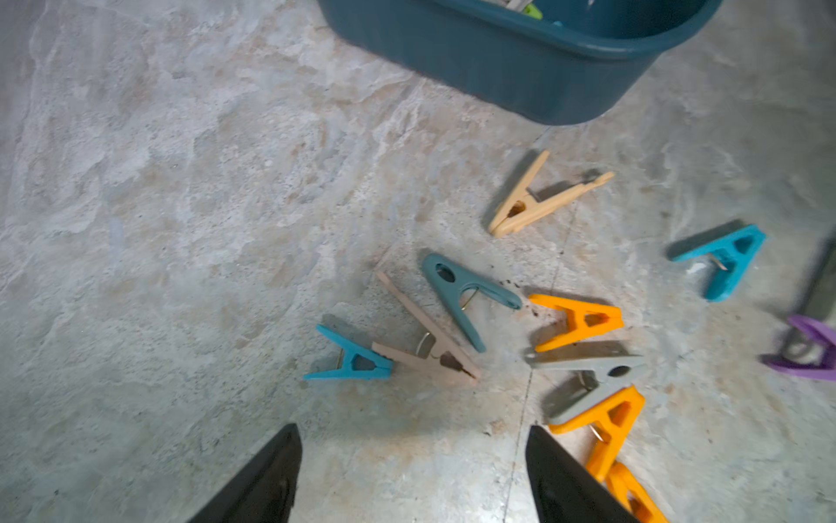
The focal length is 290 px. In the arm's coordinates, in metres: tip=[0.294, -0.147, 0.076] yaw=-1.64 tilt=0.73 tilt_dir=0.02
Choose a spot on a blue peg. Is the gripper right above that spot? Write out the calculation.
Blue peg: pixel (451, 278)
Spot straight below the gripper: (422, 397)
Error right in the image ≈ 0.018 m
Error up in the image ≈ 0.061 m
Image right, in the arm's axes = (cos(yaw), sin(yaw)) = (cos(-1.64), sin(-1.64)) = (-0.069, -0.998)
Image up, in the arm's axes = (-sin(yaw), cos(yaw)) = (0.998, -0.069)
Move = error right × image right + error up × image up = 0.018 × (-0.069, -0.998) + 0.061 × (0.998, -0.069) = (0.060, -0.022) m
New position = tip + move = (0.294, -0.147) + (0.060, -0.022) = (0.354, -0.169) m
Distance to move = √(0.060² + (-0.022)²) = 0.064 m
Lined up (within 0.02 m)? 0.064 ≥ 0.02, so no
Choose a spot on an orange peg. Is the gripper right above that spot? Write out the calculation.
Orange peg: pixel (605, 314)
Spot straight below the gripper: (422, 397)
Error right in the image ≈ 0.099 m
Error up in the image ≈ 0.040 m
Image right, in the arm's axes = (cos(yaw), sin(yaw)) = (cos(-1.64), sin(-1.64)) = (-0.069, -0.998)
Image up, in the arm's axes = (-sin(yaw), cos(yaw)) = (0.998, -0.069)
Move = error right × image right + error up × image up = 0.099 × (-0.069, -0.998) + 0.040 × (0.998, -0.069) = (0.033, -0.102) m
New position = tip + move = (0.294, -0.147) + (0.033, -0.102) = (0.327, -0.249) m
Distance to move = √(0.033² + (-0.102)²) = 0.107 m
Lined up (within 0.02 m)? 0.107 ≥ 0.02, so no
